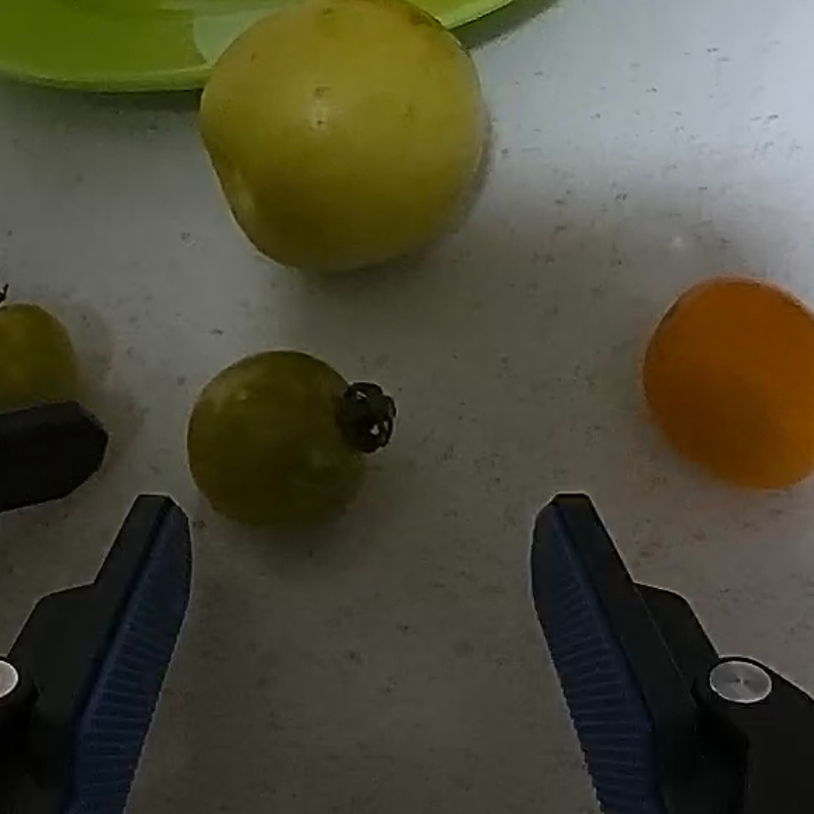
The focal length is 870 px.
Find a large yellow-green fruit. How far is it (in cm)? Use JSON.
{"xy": [343, 123], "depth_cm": 13.5}
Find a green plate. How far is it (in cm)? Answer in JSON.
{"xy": [124, 9], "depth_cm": 21.5}
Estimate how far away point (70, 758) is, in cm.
6.8
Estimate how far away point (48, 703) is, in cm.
7.4
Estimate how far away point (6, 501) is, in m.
0.12
